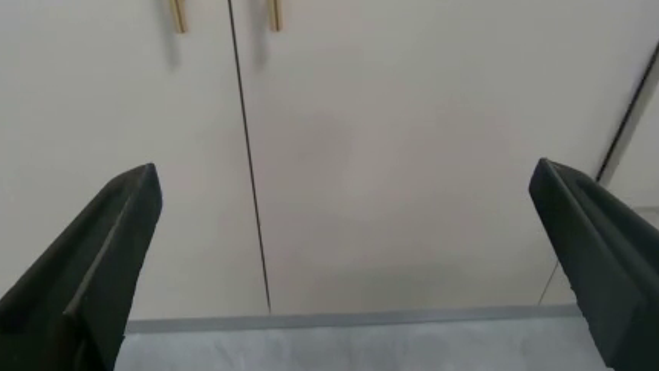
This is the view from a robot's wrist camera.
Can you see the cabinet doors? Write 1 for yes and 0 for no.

1

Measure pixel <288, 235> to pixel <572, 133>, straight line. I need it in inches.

12.8

